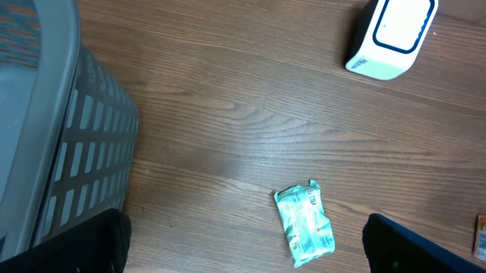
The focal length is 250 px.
distance from camera to the grey slatted basket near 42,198 (metres)	0.136
the grey slatted basket left/right from fingers (metres; use signs: + is left)	+0.111
the packet near 306,223 along-axis offset from fingertips (metres)	0.216
hand lateral shift for the packet near 306,223 (metres; use signs: + is left)	-0.097
